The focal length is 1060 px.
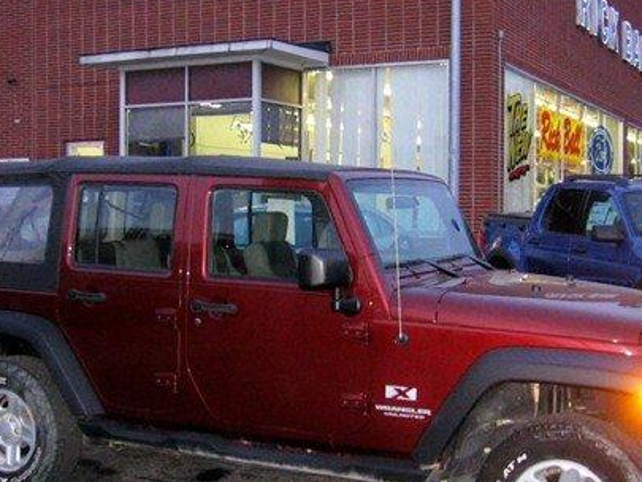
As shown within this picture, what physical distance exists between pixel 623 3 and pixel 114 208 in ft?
82.9

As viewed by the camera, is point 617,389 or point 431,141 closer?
point 617,389

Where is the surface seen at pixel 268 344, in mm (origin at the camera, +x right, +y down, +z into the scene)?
(-253, 502, 5095)

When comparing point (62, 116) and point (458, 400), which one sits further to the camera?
point (62, 116)

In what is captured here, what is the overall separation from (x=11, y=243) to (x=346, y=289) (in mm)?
2181

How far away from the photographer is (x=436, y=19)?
57.6 ft

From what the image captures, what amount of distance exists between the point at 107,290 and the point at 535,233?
6549 millimetres

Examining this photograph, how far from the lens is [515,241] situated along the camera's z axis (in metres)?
11.5

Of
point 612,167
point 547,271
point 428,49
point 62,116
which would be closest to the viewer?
point 547,271

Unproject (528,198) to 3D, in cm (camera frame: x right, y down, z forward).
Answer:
(381, -77, 1954)

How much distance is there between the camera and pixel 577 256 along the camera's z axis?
1059cm

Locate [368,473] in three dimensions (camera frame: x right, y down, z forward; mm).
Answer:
(216, 1055, 4785)

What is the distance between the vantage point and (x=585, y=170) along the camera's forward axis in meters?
24.0

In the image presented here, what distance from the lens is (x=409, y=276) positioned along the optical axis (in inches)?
200

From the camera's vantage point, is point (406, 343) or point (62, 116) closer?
point (406, 343)

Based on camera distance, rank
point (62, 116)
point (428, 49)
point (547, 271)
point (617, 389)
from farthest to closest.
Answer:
point (62, 116) > point (428, 49) > point (547, 271) > point (617, 389)

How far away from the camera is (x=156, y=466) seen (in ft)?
21.4

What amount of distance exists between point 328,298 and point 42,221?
1875mm

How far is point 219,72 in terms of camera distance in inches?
724

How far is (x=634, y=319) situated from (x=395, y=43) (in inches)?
545

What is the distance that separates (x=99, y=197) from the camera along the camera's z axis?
5.70 metres

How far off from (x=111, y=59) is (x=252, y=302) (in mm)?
14325

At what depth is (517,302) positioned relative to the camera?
4716mm
